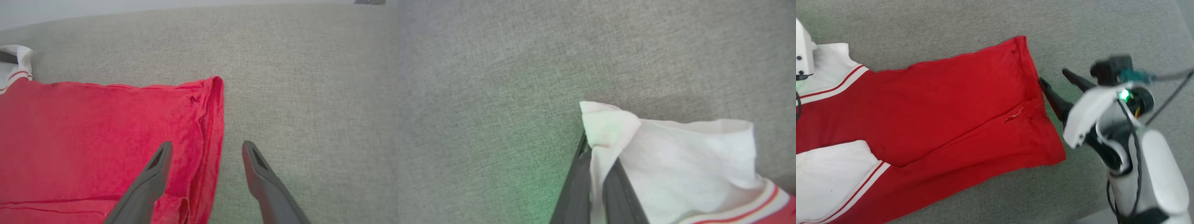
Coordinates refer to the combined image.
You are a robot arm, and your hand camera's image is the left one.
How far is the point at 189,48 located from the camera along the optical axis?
0.232 m

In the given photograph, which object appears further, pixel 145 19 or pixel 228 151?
pixel 145 19

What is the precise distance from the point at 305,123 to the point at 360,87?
0.258ft

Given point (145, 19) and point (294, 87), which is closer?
point (294, 87)

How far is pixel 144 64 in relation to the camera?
227mm

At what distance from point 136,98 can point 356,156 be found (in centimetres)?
22.6

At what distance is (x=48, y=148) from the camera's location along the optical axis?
18.9 centimetres

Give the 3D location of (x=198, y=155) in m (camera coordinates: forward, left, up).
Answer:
(0.158, 0.001, -0.040)

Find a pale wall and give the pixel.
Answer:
[120,1]

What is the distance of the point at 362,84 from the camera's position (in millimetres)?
177

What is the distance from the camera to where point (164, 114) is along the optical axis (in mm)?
183

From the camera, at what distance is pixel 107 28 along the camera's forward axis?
29.1 centimetres

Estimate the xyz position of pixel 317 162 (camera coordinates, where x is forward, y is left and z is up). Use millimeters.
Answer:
(148, -106, -45)

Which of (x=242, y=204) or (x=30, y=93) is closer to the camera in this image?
(x=242, y=204)

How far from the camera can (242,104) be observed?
18.1cm

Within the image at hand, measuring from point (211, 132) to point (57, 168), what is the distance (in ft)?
0.545

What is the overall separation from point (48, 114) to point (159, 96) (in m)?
0.145

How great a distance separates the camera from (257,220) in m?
0.136

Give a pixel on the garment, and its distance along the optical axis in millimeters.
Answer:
[85, 137], 188 millimeters
